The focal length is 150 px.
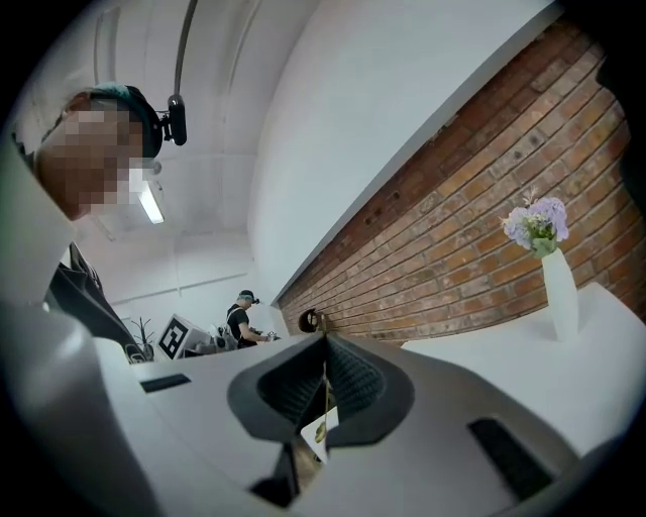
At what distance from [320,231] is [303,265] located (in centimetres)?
42.1

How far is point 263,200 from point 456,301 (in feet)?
6.508

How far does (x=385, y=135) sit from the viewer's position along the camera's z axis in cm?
43.9

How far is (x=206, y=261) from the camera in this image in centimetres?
252.3

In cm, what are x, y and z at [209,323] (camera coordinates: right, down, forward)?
(-195.3, 110.5, 210.8)

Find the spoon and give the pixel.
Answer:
[321,432]

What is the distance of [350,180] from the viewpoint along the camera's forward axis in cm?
61.6

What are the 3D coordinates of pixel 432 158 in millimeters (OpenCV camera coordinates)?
(405, -378, 441)

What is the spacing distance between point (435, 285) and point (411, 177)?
44.9 centimetres

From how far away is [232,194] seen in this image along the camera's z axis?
220.6 cm

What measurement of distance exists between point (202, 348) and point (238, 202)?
9.343ft

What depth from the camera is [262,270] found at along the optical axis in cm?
236.7

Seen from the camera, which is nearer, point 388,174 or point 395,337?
point 388,174

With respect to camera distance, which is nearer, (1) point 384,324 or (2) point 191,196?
(1) point 384,324

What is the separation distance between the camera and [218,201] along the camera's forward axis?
219.7 centimetres

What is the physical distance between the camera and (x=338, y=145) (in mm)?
625

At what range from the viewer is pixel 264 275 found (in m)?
2.316

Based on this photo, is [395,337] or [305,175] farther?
[305,175]
